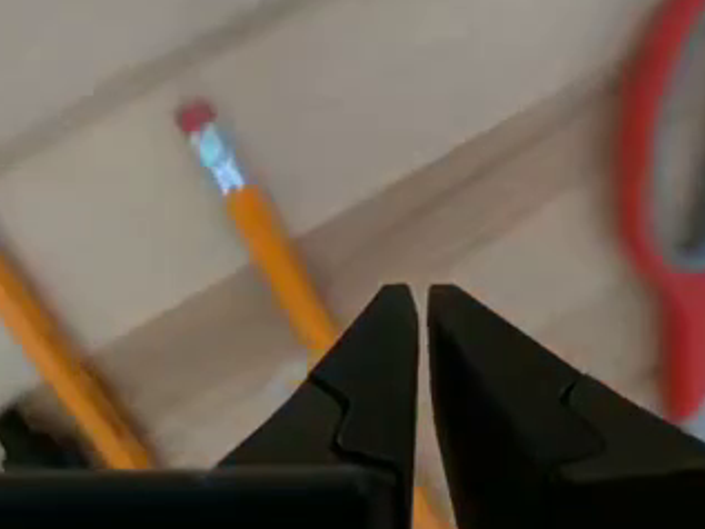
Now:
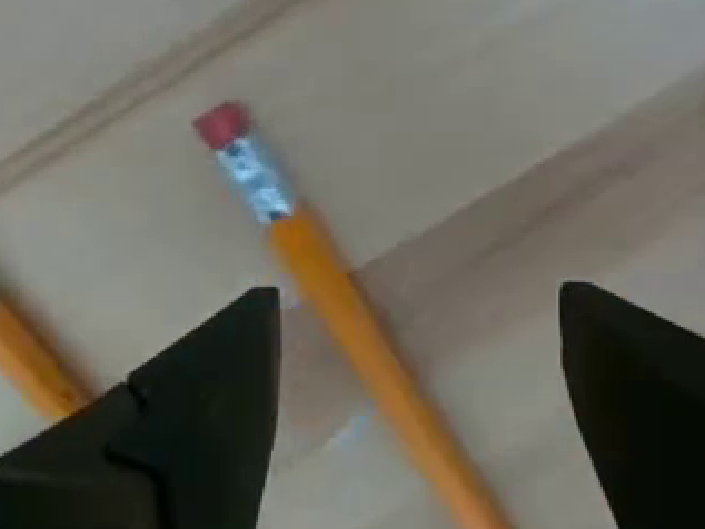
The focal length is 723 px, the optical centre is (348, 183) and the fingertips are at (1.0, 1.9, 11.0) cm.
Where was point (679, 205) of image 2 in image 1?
[543, 195]
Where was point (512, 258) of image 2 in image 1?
[419, 232]
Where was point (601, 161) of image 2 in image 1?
[488, 156]
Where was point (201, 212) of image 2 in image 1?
[169, 190]
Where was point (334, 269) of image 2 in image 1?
[279, 236]
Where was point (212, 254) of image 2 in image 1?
[179, 223]
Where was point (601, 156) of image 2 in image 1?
[488, 153]
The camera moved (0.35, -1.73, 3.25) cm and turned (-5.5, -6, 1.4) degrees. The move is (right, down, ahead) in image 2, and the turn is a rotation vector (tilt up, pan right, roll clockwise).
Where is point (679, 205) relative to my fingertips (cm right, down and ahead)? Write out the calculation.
Match in image 1: (543, 195)
Lens distortion: small
Without the rotation = (543, 195) rotated by (5.5, 6, -1.4) degrees = (627, 119)
Shift in y = 119 − 205 = -86 px
Pixels from centre = 119 − 183 = -64 px
Depth = (focal length × move down − pixels from centre × move ahead) / shift = (723 × (-1.73) − (-64) × 3.25) / (-86) = (-1250.79 − (-208)) / (-86) = -1042.79 / (-86) = 12.1 cm
Right of the camera = (x − centre x) × depth / focal length = (679 − 348) × 12.1 / 723 = 5.5 cm
Down from the camera = (y − centre y) × depth / focal length = (205 − 183) × 12.1 / 723 = 0.4 cm
Offset = (right, down, depth) − fingertips = (5.5, 0.4, 12.1) − (1.0, 1.9, 11.0) = (4.5, -1.5, 1.1) cm
Between the fingers? no
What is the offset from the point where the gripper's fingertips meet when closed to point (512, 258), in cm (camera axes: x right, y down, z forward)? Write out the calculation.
Match in image 1: (419, 232)
Lens distortion: small
Without the rotation = (419, 232) rotated by (5.5, 6, -1.4) degrees = (497, 160)
Shift in y = 160 − 258 = -98 px
Pixels from centre = 160 − 183 = -23 px
Depth = (focal length × move down − pixels from centre × move ahead) / shift = (723 × (-1.73) − (-23) × 3.25) / (-98) = (-1250.79 − (-74.75)) / (-98) = -1176.04 / (-98) = 12.0 cm
Right of the camera = (x − centre x) × depth / focal length = (512 − 348) × 12.0 / 723 = 2.7 cm
Down from the camera = (y − centre y) × depth / focal length = (258 − 183) × 12.0 / 723 = 1.2 cm
Offset = (right, down, depth) − fingertips = (2.7, 1.2, 12.0) − (1.0, 1.9, 11.0) = (1.7, -0.7, 1.0) cm
Between the fingers? maybe
